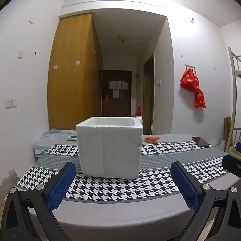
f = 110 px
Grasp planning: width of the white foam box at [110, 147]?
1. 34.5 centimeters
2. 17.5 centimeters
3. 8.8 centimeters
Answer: 2.
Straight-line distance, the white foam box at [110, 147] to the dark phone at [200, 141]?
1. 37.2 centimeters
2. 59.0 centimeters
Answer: 2.
